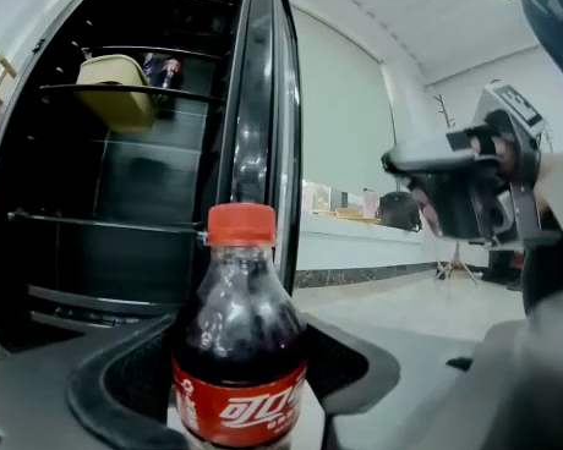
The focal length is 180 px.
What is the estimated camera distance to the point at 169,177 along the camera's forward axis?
1.407 feet

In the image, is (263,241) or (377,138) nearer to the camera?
(263,241)

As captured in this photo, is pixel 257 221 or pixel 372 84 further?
pixel 372 84

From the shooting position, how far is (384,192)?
5.924ft

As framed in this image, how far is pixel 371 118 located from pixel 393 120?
52.4 centimetres

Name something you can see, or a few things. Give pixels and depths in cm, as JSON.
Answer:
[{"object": "yellow tray", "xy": [115, 97], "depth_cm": 17.6}]

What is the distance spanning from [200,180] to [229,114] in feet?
1.011

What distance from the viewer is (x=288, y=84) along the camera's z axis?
0.519 metres

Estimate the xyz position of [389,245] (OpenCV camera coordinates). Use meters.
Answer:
(0.839, 0.149, 1.380)

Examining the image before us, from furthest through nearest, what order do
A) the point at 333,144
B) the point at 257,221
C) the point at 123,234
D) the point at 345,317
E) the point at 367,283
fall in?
the point at 333,144 → the point at 367,283 → the point at 345,317 → the point at 123,234 → the point at 257,221

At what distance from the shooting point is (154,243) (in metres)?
0.355

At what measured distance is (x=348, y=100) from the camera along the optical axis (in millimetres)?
1552

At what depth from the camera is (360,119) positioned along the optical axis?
5.364ft

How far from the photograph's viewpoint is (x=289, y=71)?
0.524 meters

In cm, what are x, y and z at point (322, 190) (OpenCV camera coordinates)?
(29.2, -24.4, 131.3)

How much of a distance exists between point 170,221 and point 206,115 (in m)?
0.335

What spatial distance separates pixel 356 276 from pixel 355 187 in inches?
29.11

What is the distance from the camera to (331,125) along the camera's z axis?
1.397 m
